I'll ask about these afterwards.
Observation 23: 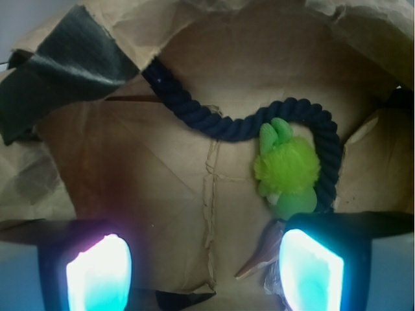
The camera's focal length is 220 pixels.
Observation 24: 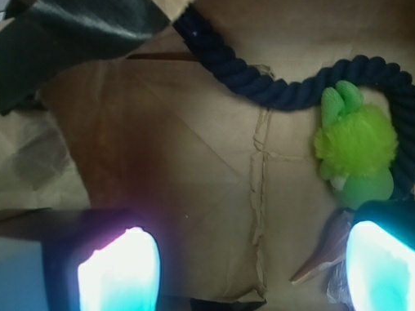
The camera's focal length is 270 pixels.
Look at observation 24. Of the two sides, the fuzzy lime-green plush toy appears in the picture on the right.
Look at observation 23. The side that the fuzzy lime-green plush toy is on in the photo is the right.
